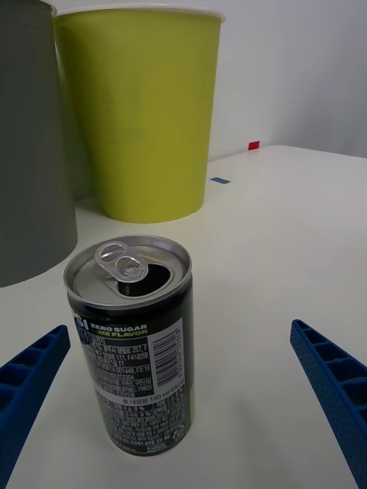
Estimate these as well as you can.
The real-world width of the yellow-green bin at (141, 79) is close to 0.167 m.
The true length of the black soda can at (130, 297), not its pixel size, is 0.111 m.
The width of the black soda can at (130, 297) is 0.047 m.
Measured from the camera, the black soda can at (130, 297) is 0.111 m away.
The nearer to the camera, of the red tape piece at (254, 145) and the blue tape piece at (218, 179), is the blue tape piece.
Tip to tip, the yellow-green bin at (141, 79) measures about 0.235 m.
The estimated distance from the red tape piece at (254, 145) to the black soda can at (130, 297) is 0.732 m.
